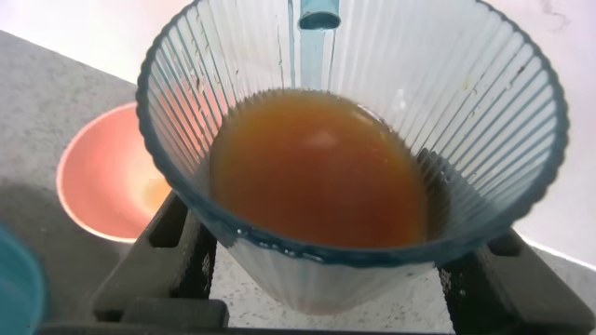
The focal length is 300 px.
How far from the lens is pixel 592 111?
239 mm

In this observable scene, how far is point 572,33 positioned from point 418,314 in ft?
0.893

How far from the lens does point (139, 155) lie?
323mm

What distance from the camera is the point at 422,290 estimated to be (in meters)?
0.322

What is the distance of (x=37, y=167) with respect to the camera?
0.324 m

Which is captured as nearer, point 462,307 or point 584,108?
point 462,307

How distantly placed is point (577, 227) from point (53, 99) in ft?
2.073

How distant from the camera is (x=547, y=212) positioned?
1.077 feet

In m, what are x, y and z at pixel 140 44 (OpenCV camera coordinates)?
(-0.181, -0.147, 0.348)

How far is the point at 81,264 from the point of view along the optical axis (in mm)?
284

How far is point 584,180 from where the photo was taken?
283 mm

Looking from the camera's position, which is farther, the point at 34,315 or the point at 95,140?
the point at 95,140

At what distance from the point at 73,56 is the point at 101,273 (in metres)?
0.307

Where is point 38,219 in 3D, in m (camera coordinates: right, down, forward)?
(-0.257, 0.048, 0.299)

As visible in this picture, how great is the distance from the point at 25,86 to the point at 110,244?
0.824 ft

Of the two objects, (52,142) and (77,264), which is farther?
(52,142)

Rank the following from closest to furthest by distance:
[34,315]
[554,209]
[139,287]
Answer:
1. [139,287]
2. [34,315]
3. [554,209]

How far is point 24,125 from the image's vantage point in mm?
348

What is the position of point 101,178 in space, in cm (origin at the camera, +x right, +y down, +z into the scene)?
(-18.9, 0.7, 29.3)

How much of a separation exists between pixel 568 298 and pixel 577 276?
0.417 metres

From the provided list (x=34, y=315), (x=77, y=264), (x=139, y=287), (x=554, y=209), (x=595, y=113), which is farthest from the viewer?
(x=554, y=209)

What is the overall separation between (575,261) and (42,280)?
54.4 centimetres

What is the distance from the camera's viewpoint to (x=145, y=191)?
1.057 feet
